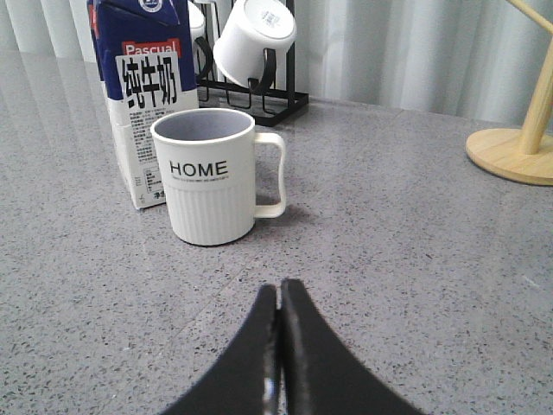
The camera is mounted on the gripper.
<question>what is distance between the spot at 470,278 and the cup at 212,175
In cm, please. Reply in plain English.</question>
<answer>distance from the spot at 470,278 to the cup at 212,175 is roughly 20.9 cm</answer>
<question>what is distance between the spot at 196,156 and the spot at 75,340
In cm, please. Reply in plain English.</question>
<answer>distance from the spot at 196,156 to the spot at 75,340 is roughly 14.6 cm</answer>
<question>what is distance between the spot at 189,364 and the spot at 447,382
In cm, please. Reply in plain English.</question>
<answer>distance from the spot at 189,364 to the spot at 447,382 is roughly 15.1 cm</answer>
<question>what is distance between the spot at 357,194 and the spot at 398,352
In cm, please. Reply in plain English.</question>
<answer>distance from the spot at 357,194 to the spot at 398,352 is roughly 19.7 cm</answer>
<question>Checking: how far is the cup at 212,175 from my camera right now in cm? Reply in plain English.</question>
<answer>In camera coordinates, the cup at 212,175 has a depth of 32.2 cm.</answer>
<question>Is the spot at 398,352 farther from the camera than the spot at 357,194, or is it the other way around? Reply in plain English.</question>
<answer>Seen from the camera, of the spot at 398,352 and the spot at 357,194 the further one is the spot at 357,194.</answer>
